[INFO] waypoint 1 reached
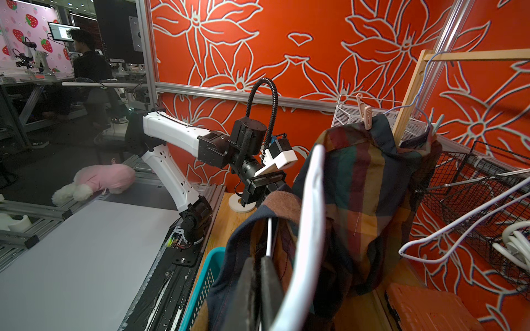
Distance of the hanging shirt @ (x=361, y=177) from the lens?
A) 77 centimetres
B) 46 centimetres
B)
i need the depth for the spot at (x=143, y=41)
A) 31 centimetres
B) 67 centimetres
B)
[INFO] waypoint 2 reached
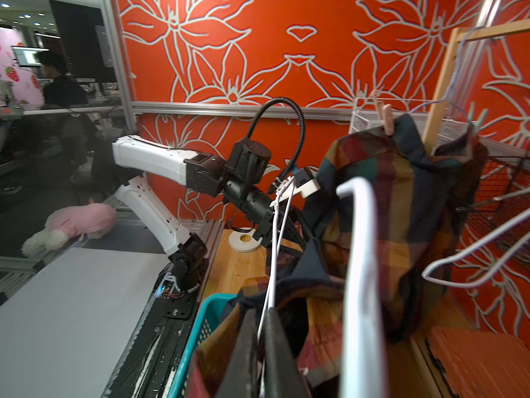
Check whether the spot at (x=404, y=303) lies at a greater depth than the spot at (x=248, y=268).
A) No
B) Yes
A)
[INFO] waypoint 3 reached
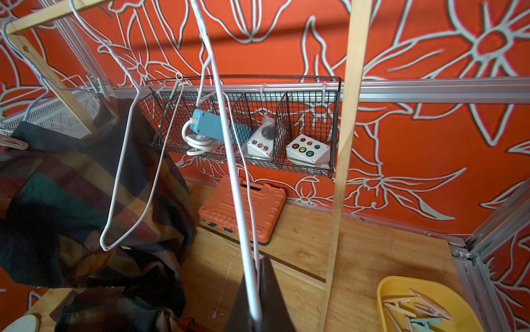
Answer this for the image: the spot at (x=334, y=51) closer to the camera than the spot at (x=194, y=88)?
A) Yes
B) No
A)
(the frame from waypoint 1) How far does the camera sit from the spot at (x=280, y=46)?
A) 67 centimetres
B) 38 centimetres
A)
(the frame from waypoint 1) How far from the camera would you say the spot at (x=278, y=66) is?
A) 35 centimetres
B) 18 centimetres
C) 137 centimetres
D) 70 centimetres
D)
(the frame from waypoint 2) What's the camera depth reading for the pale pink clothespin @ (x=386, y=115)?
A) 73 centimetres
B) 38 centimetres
B)
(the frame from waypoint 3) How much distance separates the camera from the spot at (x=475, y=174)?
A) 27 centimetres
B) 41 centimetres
B)
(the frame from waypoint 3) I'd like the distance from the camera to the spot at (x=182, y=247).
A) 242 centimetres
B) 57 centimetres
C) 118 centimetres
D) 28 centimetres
B)
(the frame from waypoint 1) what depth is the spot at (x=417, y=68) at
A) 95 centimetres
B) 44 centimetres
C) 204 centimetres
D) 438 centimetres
B)
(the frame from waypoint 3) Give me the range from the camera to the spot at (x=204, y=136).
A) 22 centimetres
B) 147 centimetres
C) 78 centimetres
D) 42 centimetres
D)
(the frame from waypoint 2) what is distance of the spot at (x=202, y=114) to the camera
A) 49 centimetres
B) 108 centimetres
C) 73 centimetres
C)
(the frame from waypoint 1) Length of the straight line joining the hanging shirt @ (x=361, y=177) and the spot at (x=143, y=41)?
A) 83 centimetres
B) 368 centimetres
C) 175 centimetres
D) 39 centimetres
A)
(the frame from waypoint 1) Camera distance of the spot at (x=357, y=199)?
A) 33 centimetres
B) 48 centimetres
B)
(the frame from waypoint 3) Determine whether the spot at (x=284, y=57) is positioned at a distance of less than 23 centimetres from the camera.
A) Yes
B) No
B)
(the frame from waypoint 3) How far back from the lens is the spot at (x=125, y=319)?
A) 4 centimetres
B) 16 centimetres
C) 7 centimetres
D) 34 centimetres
D)
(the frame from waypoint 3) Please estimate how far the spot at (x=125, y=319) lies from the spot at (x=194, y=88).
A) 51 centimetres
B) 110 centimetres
A)
